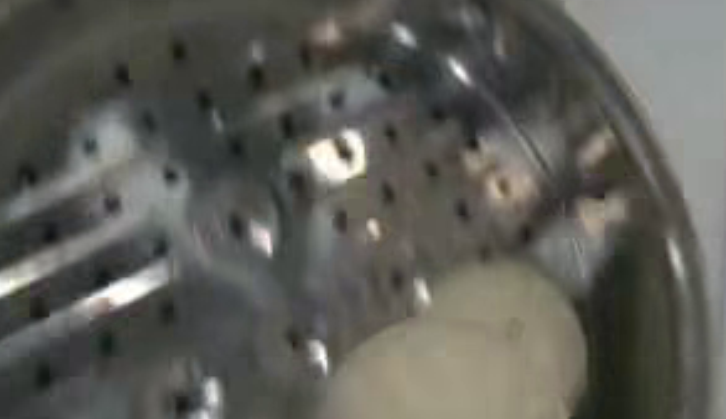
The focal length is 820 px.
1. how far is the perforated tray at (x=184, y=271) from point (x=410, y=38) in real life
~13.8 cm
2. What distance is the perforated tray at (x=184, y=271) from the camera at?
~32.7 cm
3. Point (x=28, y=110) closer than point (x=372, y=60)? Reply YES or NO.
YES
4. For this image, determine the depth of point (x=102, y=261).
~31.9 cm
